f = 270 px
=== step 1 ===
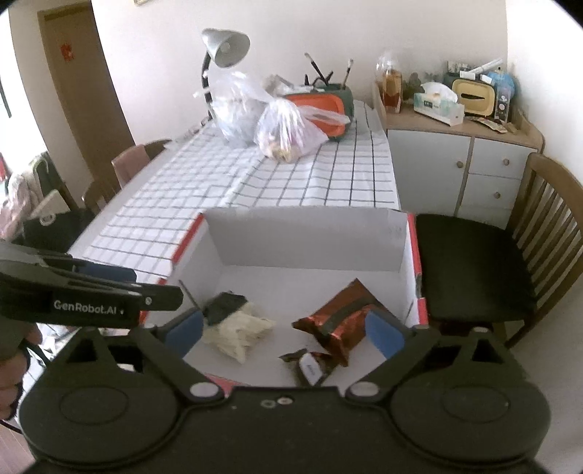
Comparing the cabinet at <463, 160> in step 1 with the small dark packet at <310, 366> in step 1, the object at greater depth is the cabinet.
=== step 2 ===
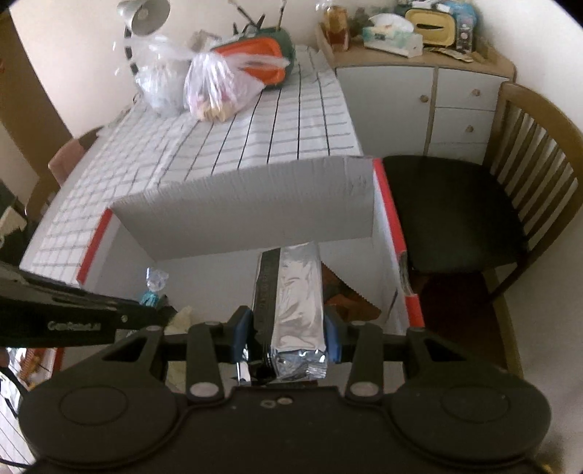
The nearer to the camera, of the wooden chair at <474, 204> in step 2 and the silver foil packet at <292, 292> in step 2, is the silver foil packet.
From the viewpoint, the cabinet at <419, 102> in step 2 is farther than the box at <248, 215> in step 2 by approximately 36 centimetres.
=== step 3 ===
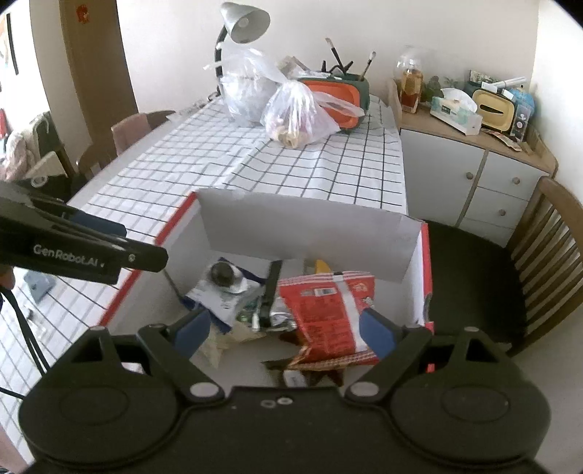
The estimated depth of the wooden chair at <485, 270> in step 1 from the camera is 67 centimetres.
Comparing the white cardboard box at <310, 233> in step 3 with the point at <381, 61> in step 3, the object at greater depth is the point at <381, 61> in step 3.
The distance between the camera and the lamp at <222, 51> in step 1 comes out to 66 centimetres.
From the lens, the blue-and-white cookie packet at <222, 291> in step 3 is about 27 centimetres away.
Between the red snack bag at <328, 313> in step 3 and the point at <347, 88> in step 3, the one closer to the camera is the red snack bag at <328, 313> in step 3.
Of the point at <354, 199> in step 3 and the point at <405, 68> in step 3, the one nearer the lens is the point at <354, 199> in step 3.
